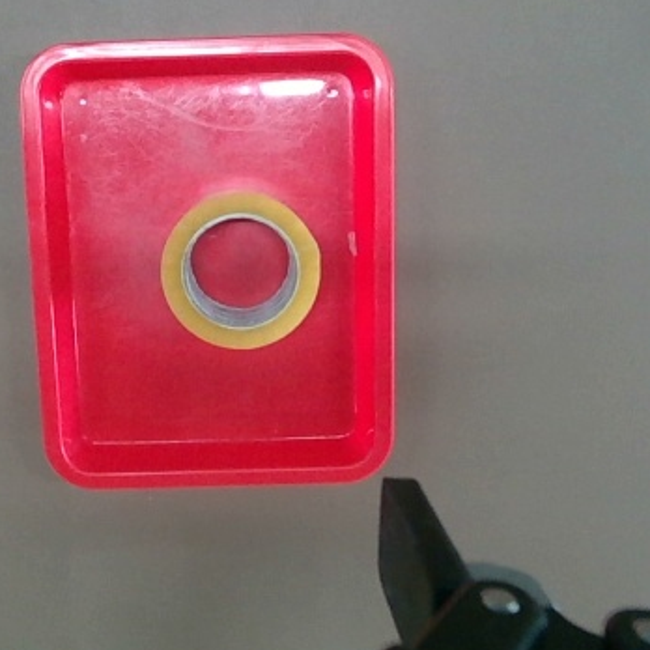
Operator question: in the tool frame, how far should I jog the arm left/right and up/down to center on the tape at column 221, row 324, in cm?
Right: 1.3 cm, then down: 4.6 cm.
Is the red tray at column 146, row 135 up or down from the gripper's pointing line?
Up.
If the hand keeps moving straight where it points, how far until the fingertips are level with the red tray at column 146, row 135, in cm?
39.6 cm.
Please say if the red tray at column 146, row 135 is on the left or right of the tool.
Left.
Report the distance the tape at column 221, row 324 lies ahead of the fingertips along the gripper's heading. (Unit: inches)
13.8 in.
